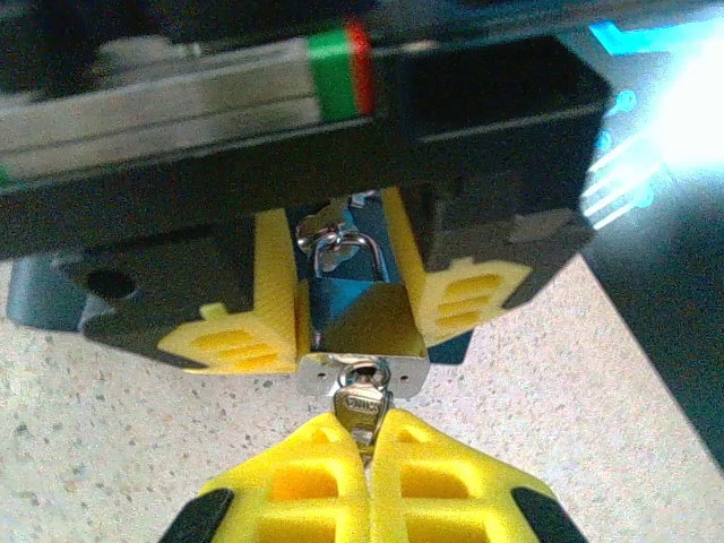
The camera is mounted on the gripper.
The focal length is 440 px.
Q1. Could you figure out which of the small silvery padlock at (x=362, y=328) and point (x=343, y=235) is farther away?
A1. point (x=343, y=235)

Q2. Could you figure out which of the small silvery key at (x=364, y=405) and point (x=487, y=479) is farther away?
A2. the small silvery key at (x=364, y=405)

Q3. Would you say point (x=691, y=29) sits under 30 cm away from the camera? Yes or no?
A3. no

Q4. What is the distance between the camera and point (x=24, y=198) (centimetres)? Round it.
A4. ~4 cm

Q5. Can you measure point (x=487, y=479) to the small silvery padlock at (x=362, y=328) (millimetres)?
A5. ~44 mm

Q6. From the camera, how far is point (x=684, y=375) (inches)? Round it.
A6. ~17 in

